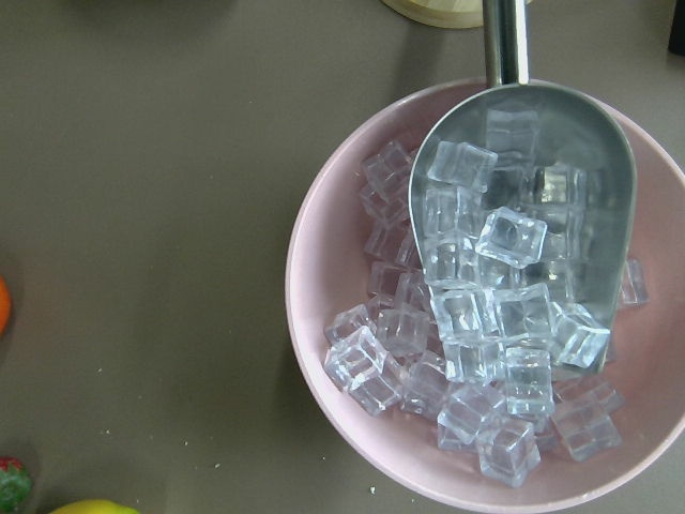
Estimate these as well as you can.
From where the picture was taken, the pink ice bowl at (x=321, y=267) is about 26.2 cm away.
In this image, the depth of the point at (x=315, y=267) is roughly 25.4 cm.
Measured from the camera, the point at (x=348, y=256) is 29.4 cm away.
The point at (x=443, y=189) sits 24.1 cm from the camera.
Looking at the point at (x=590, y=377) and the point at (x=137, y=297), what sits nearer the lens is the point at (x=590, y=377).
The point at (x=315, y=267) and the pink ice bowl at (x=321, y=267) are 0.9 cm apart.
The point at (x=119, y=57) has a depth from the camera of 34.8 cm.
